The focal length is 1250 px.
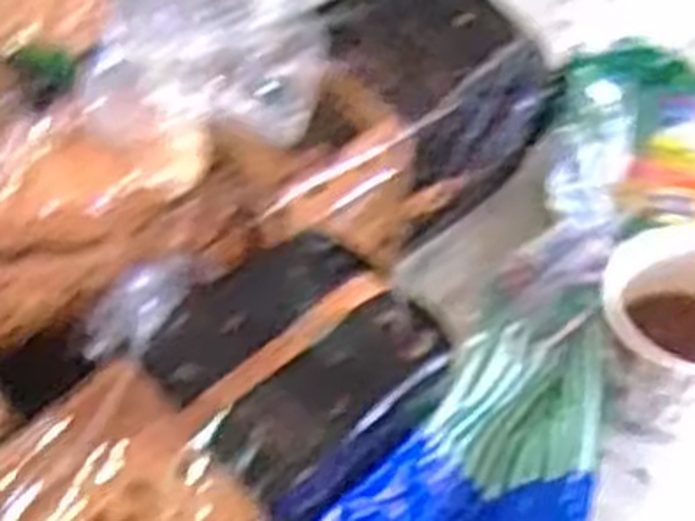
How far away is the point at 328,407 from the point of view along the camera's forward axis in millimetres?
560

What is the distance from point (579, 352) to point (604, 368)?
3.0cm

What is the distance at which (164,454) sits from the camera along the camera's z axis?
54.9 centimetres

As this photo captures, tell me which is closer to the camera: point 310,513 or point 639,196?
point 310,513

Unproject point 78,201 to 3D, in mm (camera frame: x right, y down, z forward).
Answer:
(-111, -24, 517)

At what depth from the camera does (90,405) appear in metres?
0.556

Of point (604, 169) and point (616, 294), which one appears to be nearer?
point (616, 294)

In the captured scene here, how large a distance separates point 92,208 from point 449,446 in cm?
21.5

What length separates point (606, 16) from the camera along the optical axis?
851 mm

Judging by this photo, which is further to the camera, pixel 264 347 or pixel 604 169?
pixel 604 169

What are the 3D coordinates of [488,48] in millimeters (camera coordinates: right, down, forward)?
(78, -117, 699)

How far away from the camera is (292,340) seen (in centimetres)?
57.8

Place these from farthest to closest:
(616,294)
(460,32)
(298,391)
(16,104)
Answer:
(460,32) > (616,294) > (298,391) > (16,104)

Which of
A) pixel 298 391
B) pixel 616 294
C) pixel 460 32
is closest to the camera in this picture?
pixel 298 391

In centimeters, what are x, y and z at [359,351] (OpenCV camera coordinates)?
(0.6, 4.2, 57.4)

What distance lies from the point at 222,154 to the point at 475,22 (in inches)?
7.02

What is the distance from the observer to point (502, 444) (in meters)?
0.641

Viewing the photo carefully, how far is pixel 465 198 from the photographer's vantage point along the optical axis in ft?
2.401

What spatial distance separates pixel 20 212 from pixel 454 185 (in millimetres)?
285

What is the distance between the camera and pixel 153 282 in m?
0.582

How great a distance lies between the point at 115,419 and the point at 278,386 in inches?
2.92

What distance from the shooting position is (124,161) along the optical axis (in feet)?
1.726

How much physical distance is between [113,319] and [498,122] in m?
0.257
